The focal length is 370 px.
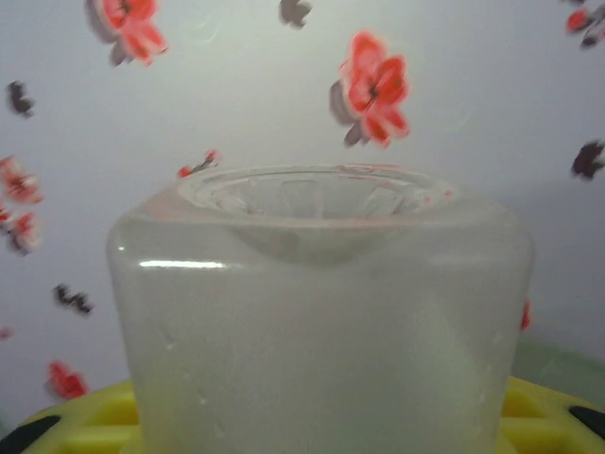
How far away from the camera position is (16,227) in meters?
0.535

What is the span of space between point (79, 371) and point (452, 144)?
2.275ft

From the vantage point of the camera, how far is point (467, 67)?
0.378 m

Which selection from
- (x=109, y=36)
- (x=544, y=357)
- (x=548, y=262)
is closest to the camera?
(x=544, y=357)

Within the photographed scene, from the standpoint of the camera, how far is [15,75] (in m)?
0.448

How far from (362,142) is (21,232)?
510mm

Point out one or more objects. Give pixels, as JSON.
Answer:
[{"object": "clear frosted bottle", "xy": [321, 312]}]

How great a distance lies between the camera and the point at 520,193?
41.8 cm

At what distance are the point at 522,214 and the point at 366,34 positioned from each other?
269mm

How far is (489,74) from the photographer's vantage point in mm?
377

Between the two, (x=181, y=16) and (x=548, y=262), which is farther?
(x=548, y=262)

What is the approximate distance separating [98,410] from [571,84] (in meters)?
0.469

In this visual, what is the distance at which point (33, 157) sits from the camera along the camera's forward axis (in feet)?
1.599

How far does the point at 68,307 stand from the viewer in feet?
1.913

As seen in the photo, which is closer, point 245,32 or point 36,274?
point 245,32

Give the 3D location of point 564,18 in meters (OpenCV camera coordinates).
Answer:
(0.250, -0.201, 0.351)

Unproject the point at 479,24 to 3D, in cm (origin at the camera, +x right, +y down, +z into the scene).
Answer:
(17.4, -20.3, 36.2)

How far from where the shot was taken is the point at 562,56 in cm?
36.2
